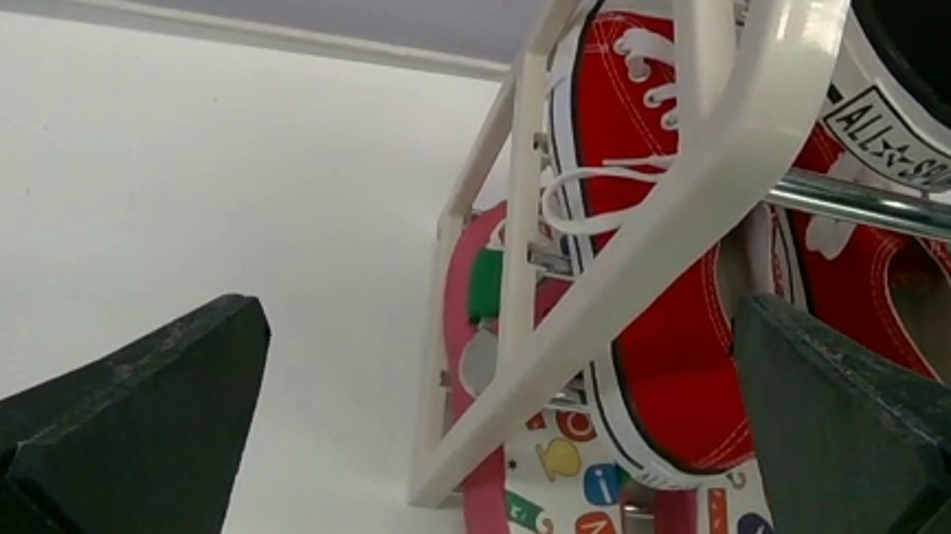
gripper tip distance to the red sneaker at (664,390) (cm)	16.6
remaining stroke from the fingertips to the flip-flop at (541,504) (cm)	7.8
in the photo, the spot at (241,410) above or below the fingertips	below
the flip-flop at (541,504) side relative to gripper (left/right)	right
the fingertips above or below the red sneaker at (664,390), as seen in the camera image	above
